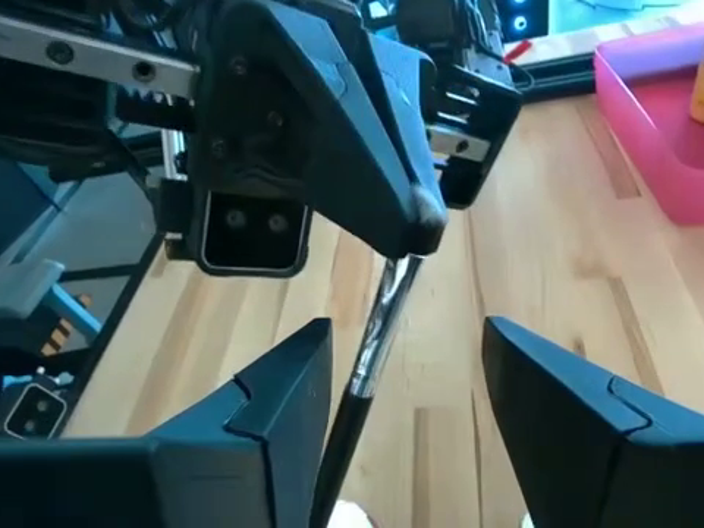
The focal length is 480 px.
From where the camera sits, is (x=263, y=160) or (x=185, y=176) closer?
(x=263, y=160)

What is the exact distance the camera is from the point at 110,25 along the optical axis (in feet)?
0.44

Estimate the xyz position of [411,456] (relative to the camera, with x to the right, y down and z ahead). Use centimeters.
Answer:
(4.2, 13.7, 33.7)

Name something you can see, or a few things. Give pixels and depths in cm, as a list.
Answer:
- thin dark paintbrush (358, 380): 11.8 cm

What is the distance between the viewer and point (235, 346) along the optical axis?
0.45 metres

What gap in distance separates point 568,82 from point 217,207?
54.9cm

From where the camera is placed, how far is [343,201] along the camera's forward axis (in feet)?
0.38

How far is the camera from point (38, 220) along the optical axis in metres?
2.62

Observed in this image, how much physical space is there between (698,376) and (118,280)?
2135 mm

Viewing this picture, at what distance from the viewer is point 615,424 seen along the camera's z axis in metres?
0.06

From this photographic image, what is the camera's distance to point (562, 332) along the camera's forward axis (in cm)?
37.1

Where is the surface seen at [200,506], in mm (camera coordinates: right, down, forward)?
(-14, 22, 44)

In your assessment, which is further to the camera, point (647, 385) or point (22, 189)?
point (22, 189)

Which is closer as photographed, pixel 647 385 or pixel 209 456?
pixel 209 456

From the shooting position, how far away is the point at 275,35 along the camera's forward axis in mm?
123

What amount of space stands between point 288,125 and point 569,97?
568 millimetres

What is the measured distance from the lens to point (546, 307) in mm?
389

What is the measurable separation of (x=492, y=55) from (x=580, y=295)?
0.41 metres
